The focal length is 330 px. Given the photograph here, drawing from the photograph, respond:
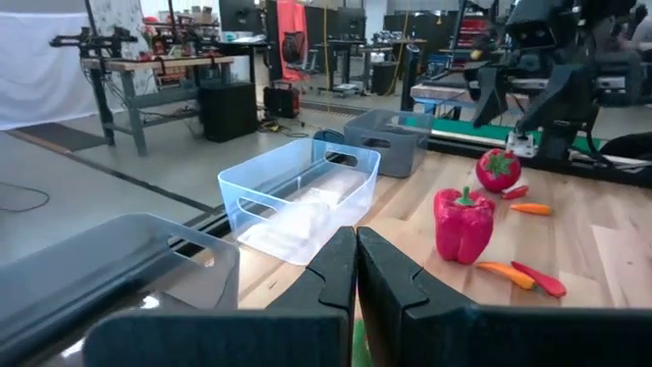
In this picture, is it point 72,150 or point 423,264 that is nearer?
point 423,264

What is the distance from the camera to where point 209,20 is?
13.514ft

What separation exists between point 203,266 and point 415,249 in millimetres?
238

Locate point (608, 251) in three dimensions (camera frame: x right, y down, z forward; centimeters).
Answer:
(34.0, 7.9, 39.5)

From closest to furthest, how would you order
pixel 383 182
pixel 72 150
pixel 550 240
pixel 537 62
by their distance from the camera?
pixel 537 62 < pixel 550 240 < pixel 383 182 < pixel 72 150

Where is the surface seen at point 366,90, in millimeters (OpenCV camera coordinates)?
(628, -1579, 5432)

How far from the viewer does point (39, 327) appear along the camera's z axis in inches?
10.05

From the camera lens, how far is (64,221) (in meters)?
2.117

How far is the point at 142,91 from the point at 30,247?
2.315 m

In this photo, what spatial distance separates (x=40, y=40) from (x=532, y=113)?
205.16 inches

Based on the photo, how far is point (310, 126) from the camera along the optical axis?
419.5 cm

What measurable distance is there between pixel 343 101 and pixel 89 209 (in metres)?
3.844

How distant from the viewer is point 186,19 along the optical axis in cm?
393.5

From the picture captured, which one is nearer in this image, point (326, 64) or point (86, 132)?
point (86, 132)

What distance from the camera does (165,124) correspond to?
13.995ft

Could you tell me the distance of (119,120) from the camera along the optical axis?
12.101 feet

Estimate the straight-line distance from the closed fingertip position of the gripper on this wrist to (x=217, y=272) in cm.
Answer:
25.4

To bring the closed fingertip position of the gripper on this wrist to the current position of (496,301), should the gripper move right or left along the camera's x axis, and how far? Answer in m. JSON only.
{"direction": "right", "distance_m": 0.153}

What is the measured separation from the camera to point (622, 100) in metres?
0.320

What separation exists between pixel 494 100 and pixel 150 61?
337.8cm

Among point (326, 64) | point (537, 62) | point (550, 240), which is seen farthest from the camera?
point (326, 64)

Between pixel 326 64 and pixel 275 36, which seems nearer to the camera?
pixel 275 36

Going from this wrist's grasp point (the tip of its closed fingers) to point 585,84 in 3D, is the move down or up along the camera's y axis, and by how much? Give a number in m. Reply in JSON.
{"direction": "up", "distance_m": 0.122}

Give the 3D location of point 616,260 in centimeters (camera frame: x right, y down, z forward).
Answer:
(33.4, 8.6, 37.8)

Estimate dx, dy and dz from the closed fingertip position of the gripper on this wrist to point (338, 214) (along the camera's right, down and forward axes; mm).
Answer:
(2, 13, 267)

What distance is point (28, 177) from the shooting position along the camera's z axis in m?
2.738
